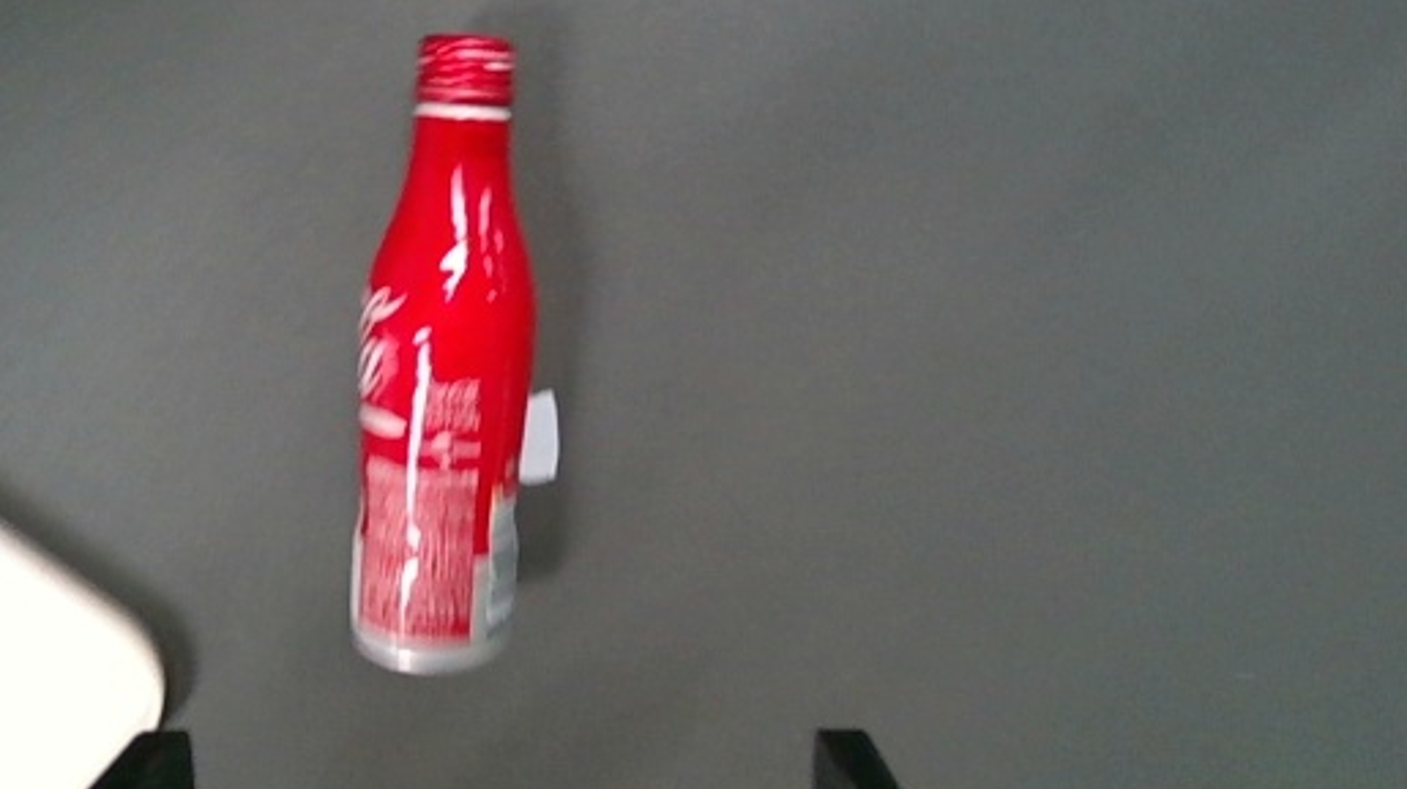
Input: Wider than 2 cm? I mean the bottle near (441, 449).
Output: Yes
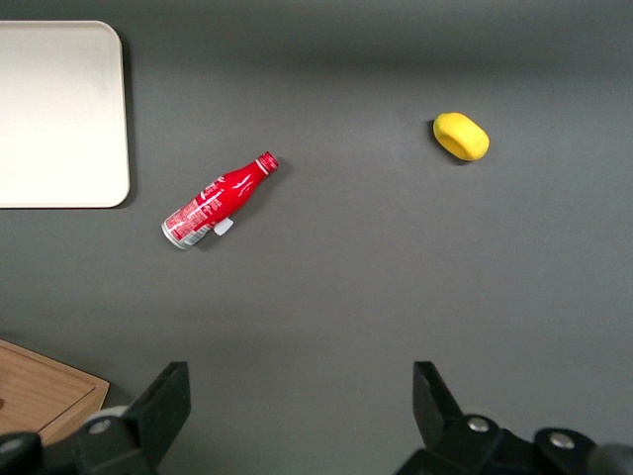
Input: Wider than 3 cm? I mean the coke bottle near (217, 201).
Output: Yes
